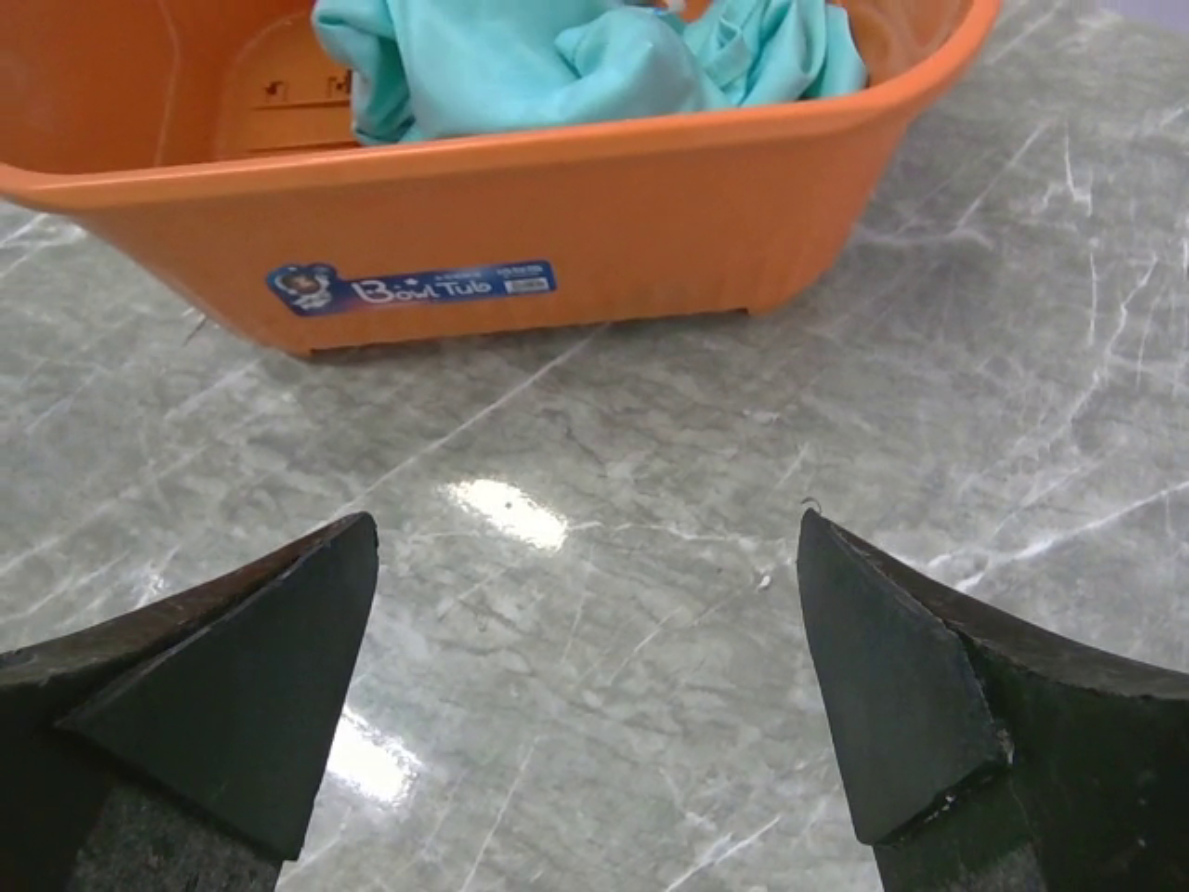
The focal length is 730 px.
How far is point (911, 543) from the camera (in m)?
0.345
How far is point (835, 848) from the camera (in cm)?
30.3
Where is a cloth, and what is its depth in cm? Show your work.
Pixel: (443, 69)
Endpoints: (353, 72), (864, 72)
Apparent span = 864 - 353 = 511 px
True span ≈ 25.1 cm
Depth = focal length · true span / apparent span = 730 · 25.1 / 511 = 35.9 cm
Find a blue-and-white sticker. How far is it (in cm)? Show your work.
Pixel: (311, 288)
Endpoints: (272, 291), (556, 286)
Apparent span = √((556 - 272)² + (291 - 286)²) = 284 px
True span ≈ 12.0 cm
Depth = focal length · true span / apparent span = 730 · 12.0 / 284 = 30.8 cm
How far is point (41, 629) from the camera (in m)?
0.356
